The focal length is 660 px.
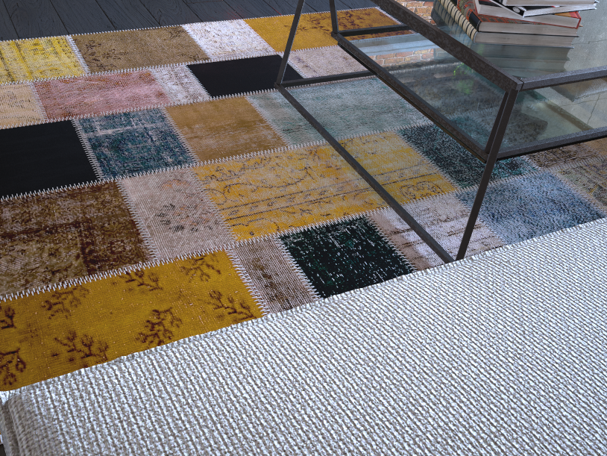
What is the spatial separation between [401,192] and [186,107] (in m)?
0.63

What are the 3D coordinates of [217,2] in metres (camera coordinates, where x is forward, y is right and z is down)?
(2.42, -0.32, -0.83)

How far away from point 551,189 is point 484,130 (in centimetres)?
31

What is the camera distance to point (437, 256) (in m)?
1.39

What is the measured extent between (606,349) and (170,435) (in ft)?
1.48

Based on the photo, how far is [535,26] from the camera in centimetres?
126

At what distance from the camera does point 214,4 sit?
2408mm

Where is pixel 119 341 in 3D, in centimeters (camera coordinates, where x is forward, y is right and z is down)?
(111, -31, 19)

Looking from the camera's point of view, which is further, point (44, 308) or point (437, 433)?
point (44, 308)

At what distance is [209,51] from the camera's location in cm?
206

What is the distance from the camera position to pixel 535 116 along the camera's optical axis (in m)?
1.53

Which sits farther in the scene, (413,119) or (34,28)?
(34,28)

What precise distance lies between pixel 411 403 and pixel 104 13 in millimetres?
2018

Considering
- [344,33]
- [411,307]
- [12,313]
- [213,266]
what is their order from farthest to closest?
1. [344,33]
2. [213,266]
3. [12,313]
4. [411,307]

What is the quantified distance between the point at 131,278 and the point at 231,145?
0.53m

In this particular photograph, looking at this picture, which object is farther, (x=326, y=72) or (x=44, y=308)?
(x=326, y=72)

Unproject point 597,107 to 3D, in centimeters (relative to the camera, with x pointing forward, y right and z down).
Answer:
(160, 70, -29)

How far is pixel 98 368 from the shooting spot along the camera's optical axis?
25.8 inches

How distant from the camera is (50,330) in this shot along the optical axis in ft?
3.64

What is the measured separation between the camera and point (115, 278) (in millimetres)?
1226

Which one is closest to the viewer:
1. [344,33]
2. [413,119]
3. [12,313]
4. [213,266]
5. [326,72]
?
[12,313]

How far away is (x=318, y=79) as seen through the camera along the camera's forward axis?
1931mm

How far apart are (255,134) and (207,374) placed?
112cm
